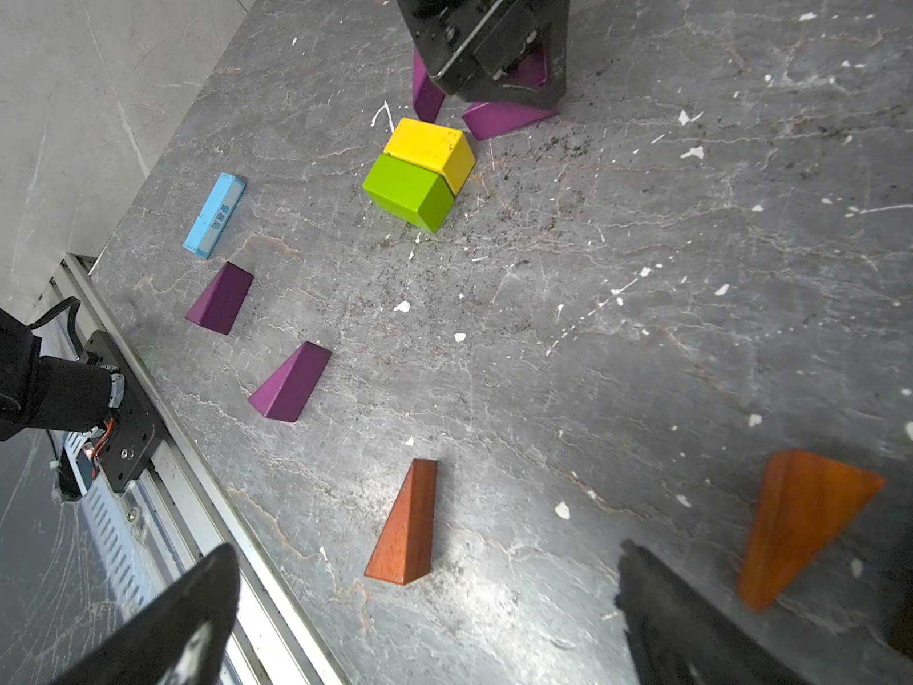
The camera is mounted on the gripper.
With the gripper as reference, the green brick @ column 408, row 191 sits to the left.
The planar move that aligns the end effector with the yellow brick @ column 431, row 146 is 0.3 in left and 3.3 in up.
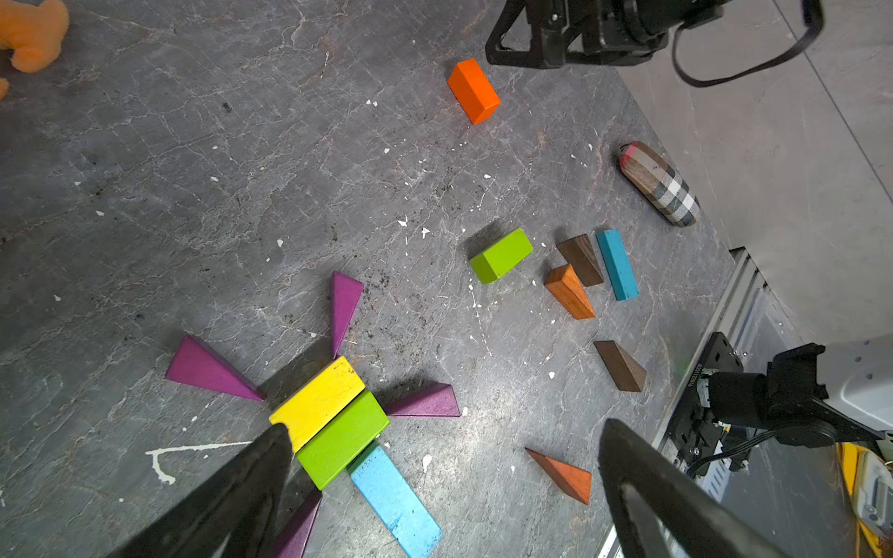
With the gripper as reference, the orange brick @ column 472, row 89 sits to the right.
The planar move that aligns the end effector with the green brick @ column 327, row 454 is 3.2 in left and 4.6 in down.
